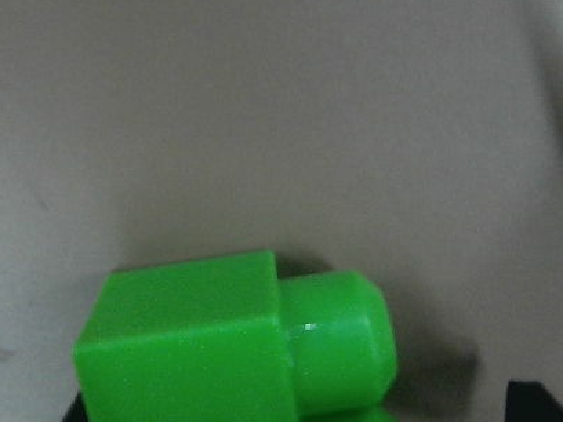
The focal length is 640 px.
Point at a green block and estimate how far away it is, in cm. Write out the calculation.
Pixel: (233, 381)
Opposite edges: (79, 375), (393, 375)
Span in pixels = 393 - 79 = 314 px
Physical span ≈ 5.9 cm
Distance from the camera = focal length × physical span / span in pixels = 640 × 5.9 / 314 = 12.0 cm
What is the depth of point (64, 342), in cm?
14.8
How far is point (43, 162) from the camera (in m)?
0.14
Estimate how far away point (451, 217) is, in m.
0.14
